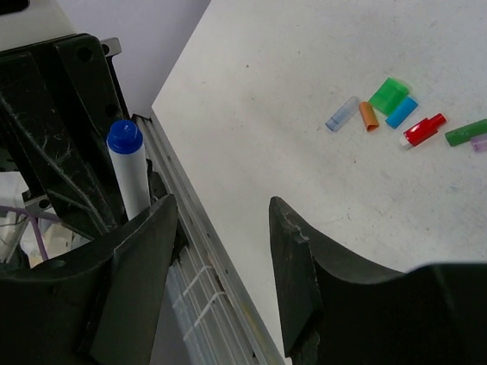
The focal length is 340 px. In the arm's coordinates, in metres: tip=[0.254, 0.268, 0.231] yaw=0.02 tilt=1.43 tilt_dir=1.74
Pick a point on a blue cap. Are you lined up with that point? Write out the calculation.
Blue cap: pixel (124, 140)
Where the gripper would land if lowered vertically: (415, 268)
Error right in the image ≈ 0.031 m (as if seen from straight overhead; perspective puts the point's pixel left of the landing spot)
Error up in the image ≈ -0.008 m (as if seen from straight overhead; perspective puts the point's pixel above the landing spot)
Image right, in the arm's axes = (cos(yaw), sin(yaw)) = (cos(0.02), sin(0.02)) = (1.000, 0.020)
Image up, in the arm's axes = (-sin(yaw), cos(yaw)) = (-0.020, 1.000)
Move = error right × image right + error up × image up = 0.031 × (1.000, 0.020) + (-0.008) × (-0.020, 1.000) = (0.031, -0.007) m
Goal = tip + move = (0.254, 0.268) + (0.031, -0.007) = (0.285, 0.261) m
Length of the move = √(0.031² + (-0.007)²) = 0.032 m
Lined up (within 0.02 m)? 0.032 ≥ 0.02, so no
